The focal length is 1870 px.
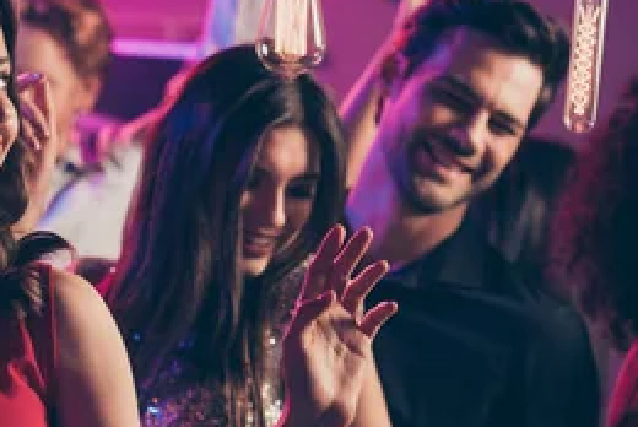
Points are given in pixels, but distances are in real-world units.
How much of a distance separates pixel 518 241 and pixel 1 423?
1638 millimetres

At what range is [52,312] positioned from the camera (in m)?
1.95

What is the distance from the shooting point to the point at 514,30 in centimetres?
304

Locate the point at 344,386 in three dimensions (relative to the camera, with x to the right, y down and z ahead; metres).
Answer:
(0.03, 0.17, 1.82)

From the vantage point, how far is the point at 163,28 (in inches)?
195

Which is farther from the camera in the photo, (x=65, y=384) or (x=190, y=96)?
(x=190, y=96)

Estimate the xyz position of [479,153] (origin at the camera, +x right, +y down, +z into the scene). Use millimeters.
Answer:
(253, -94, 2971)

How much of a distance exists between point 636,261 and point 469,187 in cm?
35

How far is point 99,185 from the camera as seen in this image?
4.09 metres

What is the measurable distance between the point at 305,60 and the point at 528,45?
4.18 feet

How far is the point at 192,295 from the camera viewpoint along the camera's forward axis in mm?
2497

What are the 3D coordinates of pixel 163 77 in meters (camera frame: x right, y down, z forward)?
(-0.41, -0.36, 4.91)

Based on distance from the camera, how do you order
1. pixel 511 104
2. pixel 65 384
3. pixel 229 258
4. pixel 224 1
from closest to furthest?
pixel 65 384 < pixel 229 258 < pixel 511 104 < pixel 224 1

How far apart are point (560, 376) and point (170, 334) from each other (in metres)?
0.70

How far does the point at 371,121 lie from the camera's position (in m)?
3.45

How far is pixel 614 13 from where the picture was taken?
463cm

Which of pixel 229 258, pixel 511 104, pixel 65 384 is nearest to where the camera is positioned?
pixel 65 384

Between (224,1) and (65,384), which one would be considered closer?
(65,384)

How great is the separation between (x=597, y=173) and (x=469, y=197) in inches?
11.2

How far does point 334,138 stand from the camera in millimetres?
2608

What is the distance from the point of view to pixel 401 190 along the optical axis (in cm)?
302

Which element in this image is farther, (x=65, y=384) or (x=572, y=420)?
(x=572, y=420)

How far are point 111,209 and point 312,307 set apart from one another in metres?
2.29
